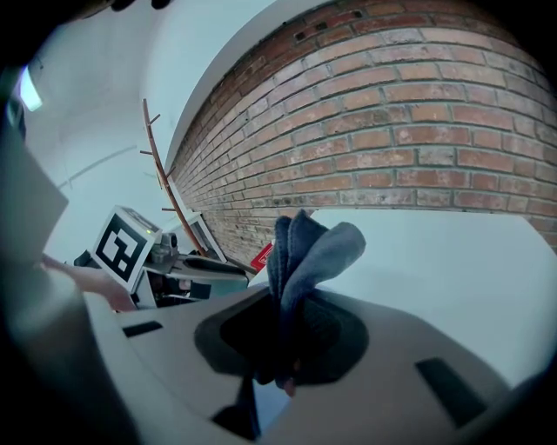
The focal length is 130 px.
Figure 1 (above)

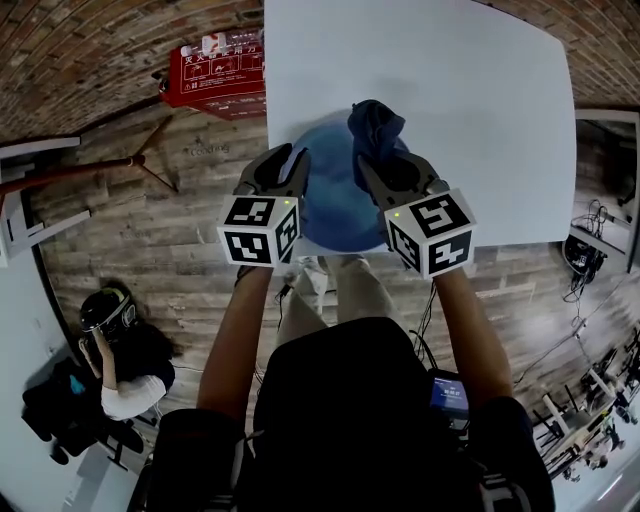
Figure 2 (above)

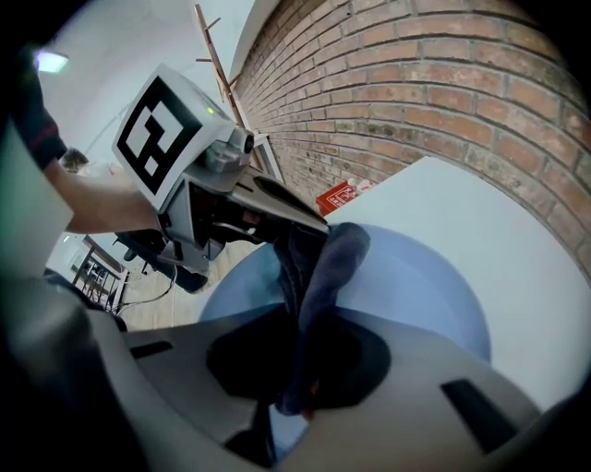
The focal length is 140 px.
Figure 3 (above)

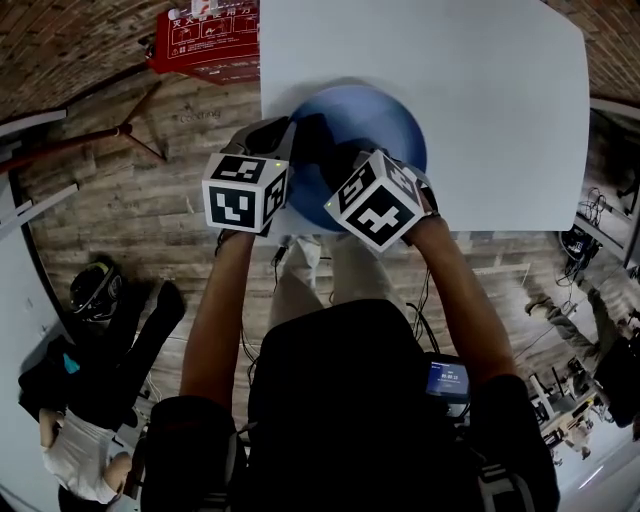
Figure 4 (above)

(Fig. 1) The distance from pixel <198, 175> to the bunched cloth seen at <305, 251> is 1.259 m.
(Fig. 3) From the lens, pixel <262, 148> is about 1.397 m away.
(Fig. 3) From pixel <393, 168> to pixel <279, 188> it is 0.464 m.
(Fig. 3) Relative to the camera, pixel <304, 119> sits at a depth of 0.643 m.
